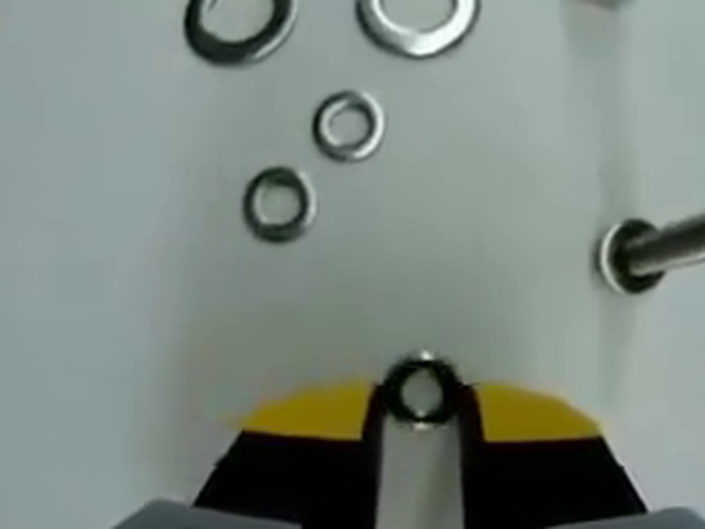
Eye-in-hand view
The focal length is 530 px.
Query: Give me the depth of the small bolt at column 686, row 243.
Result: About 9.1 centimeters.
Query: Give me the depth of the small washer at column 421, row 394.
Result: About 12.9 centimeters.
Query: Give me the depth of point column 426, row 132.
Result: About 13.6 centimeters.
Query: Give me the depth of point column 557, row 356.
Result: About 12.7 centimeters.
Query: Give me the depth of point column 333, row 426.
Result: About 9.3 centimeters.
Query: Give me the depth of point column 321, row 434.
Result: About 9.1 centimeters.
